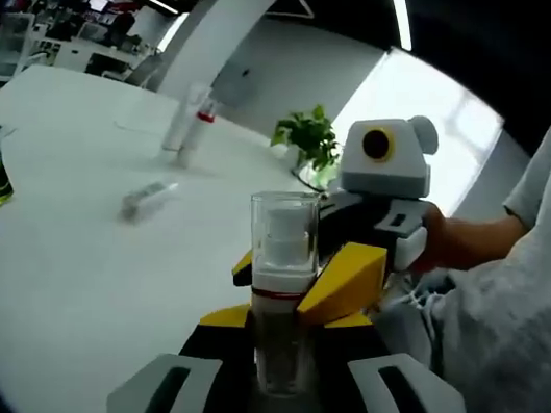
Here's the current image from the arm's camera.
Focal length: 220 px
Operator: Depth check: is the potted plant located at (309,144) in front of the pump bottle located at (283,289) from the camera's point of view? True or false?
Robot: false
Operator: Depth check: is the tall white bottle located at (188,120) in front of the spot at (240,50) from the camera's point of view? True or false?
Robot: true
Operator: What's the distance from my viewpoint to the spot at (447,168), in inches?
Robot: approx. 72.4 in
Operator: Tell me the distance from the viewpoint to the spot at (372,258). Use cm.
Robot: approx. 8.7 cm
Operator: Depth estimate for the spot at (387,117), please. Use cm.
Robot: approx. 216.7 cm
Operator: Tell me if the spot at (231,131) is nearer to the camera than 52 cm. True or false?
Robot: false
